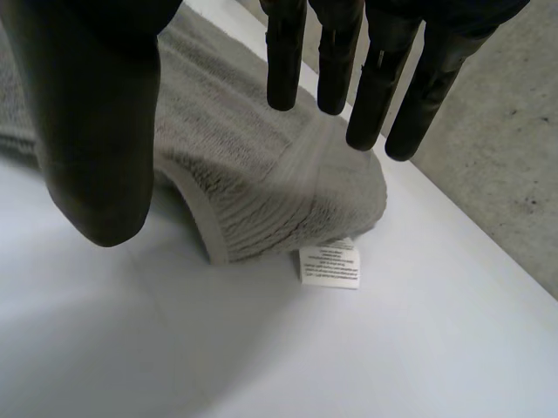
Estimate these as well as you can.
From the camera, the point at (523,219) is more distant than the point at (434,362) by 217 mm.
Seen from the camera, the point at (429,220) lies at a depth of 458 mm.
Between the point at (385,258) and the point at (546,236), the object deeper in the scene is the point at (546,236).
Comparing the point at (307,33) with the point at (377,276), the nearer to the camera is the point at (377,276).
